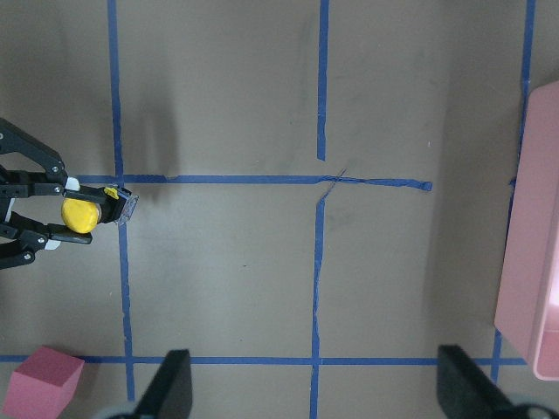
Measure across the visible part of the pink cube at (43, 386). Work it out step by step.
Real span ≈ 7.3 cm
Opposite edges: (12, 376), (71, 396)
Span in the image = √((71 - 12)² + (396 - 376)²) = 62 px
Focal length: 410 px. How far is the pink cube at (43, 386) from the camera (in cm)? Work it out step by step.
Distance = focal length × real span / span in the image = 410 × 7.3 / 62 = 48.3 cm
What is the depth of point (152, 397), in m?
0.113
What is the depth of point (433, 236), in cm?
49.6
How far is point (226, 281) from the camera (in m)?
0.505
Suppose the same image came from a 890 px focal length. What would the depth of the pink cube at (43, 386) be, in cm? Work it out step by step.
Distance = focal length × real span / span in the image = 890 × 7.3 / 62 = 104.8 cm
